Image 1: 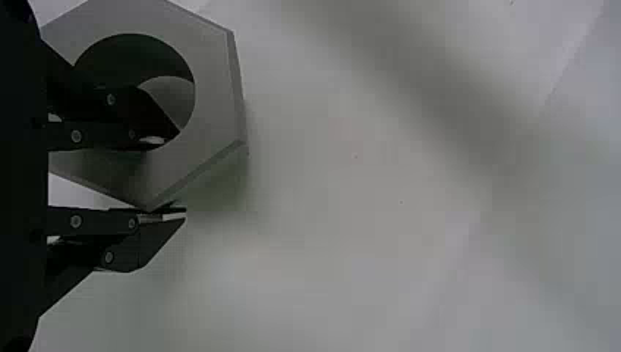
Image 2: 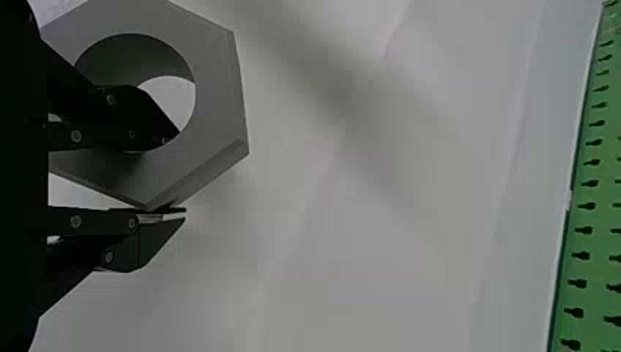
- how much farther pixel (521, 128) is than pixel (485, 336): 11.0 centimetres
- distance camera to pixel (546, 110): 59.2 centimetres
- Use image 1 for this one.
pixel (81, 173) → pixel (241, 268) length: 10.6 centimetres
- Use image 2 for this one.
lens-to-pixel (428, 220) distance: 40.5 centimetres
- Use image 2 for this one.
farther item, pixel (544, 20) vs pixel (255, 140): pixel (544, 20)
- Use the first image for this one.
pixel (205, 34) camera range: 14.1 centimetres
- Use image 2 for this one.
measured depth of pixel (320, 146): 34.3 centimetres
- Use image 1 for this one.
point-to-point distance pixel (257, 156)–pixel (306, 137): 3.9 centimetres
